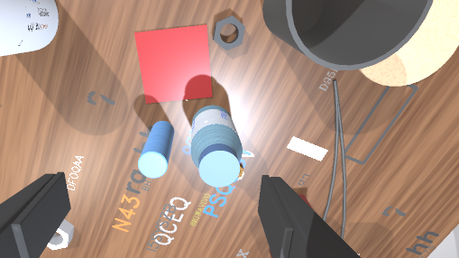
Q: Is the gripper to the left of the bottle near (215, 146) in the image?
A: Yes
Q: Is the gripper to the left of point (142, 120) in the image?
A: No
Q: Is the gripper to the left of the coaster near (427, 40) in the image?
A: Yes
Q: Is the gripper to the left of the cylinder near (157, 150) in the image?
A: No
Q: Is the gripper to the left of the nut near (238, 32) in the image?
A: Yes
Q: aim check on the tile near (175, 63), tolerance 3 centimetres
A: Yes
